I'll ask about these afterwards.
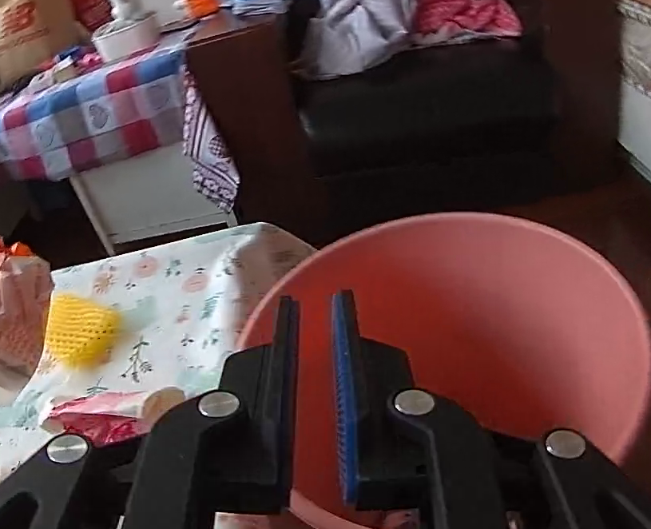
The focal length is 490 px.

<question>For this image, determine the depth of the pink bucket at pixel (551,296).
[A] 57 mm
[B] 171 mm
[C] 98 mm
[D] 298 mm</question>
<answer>D</answer>
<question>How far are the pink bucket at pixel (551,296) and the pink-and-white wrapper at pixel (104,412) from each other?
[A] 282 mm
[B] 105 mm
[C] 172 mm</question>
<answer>A</answer>
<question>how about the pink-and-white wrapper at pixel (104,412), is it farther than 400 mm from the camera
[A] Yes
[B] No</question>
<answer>B</answer>
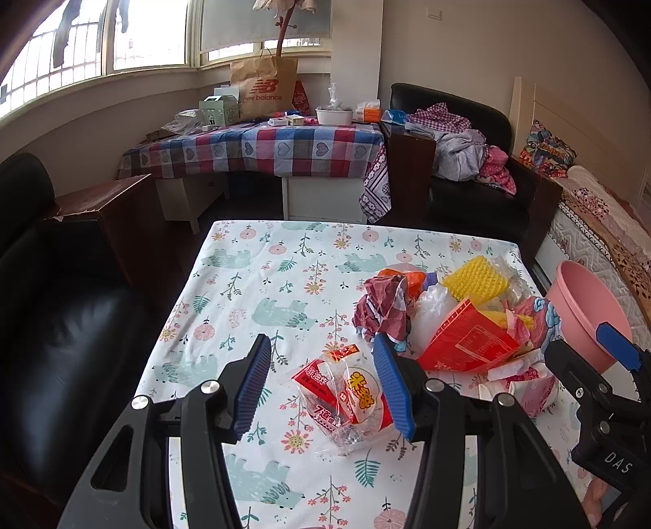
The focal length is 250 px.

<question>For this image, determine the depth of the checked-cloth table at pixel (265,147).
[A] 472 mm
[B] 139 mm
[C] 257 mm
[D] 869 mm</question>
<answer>D</answer>
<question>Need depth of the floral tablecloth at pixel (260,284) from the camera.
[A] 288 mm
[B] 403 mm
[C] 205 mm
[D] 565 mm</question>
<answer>A</answer>
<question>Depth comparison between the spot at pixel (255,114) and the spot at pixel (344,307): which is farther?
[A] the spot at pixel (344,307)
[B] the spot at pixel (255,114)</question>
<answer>B</answer>
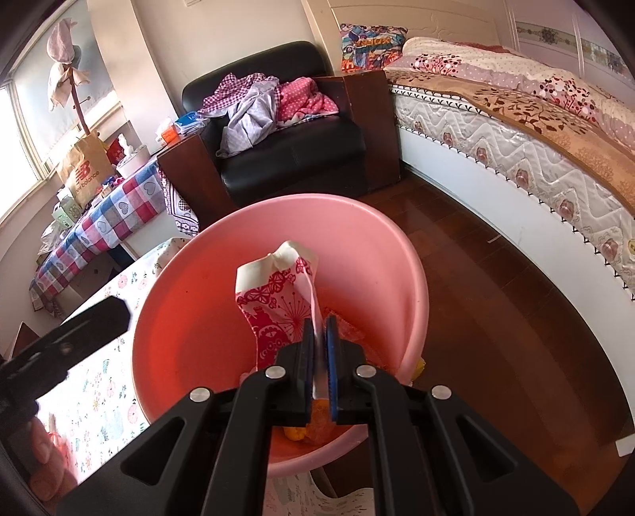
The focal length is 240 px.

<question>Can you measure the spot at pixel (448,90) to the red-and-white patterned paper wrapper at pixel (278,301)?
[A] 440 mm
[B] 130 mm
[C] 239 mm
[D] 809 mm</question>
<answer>D</answer>
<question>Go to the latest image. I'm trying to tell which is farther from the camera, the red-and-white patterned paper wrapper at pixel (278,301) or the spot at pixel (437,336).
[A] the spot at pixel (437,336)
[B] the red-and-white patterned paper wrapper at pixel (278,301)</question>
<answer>A</answer>
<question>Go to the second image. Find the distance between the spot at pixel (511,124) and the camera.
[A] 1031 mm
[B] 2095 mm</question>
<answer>A</answer>
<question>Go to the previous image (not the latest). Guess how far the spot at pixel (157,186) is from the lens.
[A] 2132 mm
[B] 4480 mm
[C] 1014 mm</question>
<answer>C</answer>
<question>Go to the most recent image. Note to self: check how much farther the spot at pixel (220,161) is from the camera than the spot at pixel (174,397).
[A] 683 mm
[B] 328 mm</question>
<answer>A</answer>
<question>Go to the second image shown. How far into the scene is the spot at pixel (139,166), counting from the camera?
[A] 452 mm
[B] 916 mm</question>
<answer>B</answer>
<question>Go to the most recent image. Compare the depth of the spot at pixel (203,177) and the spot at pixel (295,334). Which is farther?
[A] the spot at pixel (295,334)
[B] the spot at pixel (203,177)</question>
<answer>B</answer>
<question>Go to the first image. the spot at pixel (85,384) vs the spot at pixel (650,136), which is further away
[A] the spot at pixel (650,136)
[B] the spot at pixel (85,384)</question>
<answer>A</answer>
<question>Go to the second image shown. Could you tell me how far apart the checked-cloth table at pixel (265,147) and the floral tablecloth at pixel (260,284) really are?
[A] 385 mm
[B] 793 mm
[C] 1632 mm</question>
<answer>B</answer>
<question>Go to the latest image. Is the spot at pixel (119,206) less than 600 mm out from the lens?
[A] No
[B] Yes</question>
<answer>A</answer>
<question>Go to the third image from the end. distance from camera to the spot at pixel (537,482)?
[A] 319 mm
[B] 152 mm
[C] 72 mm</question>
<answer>C</answer>
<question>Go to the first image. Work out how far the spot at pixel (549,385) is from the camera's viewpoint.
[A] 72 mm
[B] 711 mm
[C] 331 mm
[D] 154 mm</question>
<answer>C</answer>
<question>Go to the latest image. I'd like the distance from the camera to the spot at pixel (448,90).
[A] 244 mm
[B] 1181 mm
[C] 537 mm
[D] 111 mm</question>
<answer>C</answer>
